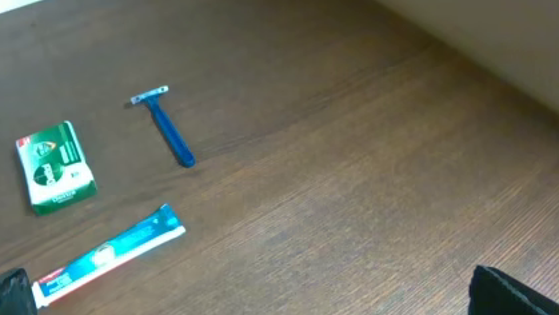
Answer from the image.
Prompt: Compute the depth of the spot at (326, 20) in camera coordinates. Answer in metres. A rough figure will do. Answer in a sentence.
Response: The estimated depth of the spot at (326, 20) from the camera is 0.61 metres.

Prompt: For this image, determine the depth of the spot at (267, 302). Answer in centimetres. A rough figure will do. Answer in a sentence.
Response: The distance between the lens and the spot at (267, 302) is 36 centimetres.

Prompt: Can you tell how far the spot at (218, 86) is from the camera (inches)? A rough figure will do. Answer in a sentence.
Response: Along the camera's viewing axis, the spot at (218, 86) is 20 inches out.

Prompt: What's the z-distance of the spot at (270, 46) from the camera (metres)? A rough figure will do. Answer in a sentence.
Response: In this image, the depth of the spot at (270, 46) is roughly 0.57 metres.

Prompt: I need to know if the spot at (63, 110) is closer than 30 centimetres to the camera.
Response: No.

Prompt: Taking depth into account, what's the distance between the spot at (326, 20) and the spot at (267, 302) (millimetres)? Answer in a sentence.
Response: The direct distance between the spot at (326, 20) and the spot at (267, 302) works out to 406 millimetres.

